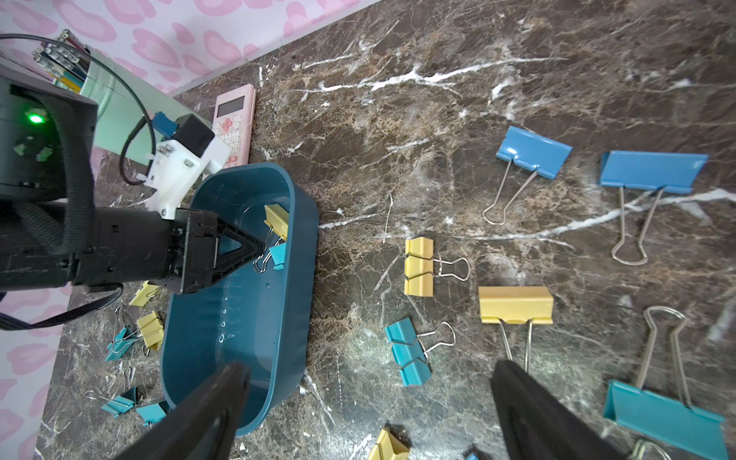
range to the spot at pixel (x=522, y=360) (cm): 21.0
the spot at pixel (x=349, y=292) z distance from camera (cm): 28.2
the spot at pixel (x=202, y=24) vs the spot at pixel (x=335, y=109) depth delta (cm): 8.4
